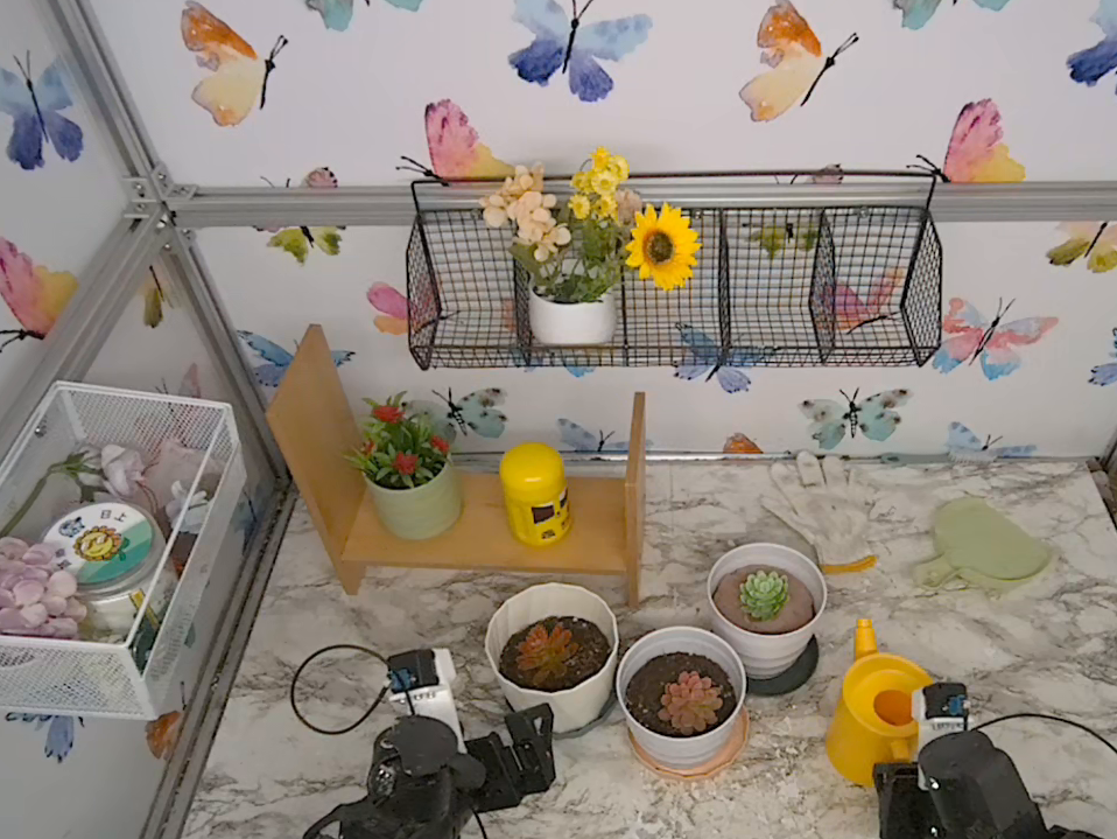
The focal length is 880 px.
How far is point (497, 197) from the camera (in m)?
0.86
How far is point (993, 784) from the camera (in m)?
0.65
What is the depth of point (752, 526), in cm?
115.8
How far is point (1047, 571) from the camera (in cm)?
110.9
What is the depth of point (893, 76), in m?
0.88
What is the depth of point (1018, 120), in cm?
91.4
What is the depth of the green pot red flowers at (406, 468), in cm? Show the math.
Physical size ~ 10.4 cm
Edge pixels: (363, 487), (450, 449)
Size in pixels = sqrt((450 - 363)**2 + (487 - 449)**2) = 95 px
Depth = focal length * physical size / size in pixels = 880 * 10.4 / 95 = 96.3 cm
